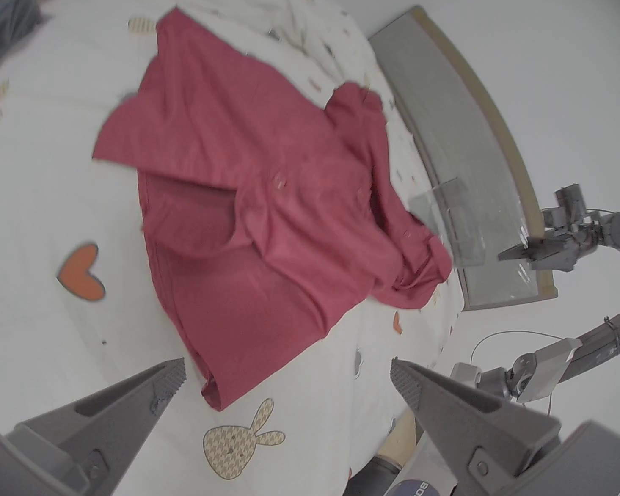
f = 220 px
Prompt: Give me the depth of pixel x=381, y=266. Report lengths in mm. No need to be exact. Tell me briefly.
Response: 247mm from the camera.

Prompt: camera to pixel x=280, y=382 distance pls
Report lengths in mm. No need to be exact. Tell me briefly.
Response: Around 193mm.

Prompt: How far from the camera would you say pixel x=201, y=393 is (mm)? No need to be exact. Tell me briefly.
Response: Depth: 137mm.

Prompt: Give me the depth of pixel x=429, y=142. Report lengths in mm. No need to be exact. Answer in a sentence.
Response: I'd estimate 881mm.

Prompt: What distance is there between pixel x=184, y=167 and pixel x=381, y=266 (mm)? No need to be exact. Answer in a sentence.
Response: It comes to 223mm.

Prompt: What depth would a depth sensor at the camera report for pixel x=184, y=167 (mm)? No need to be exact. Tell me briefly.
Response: Approximately 160mm.

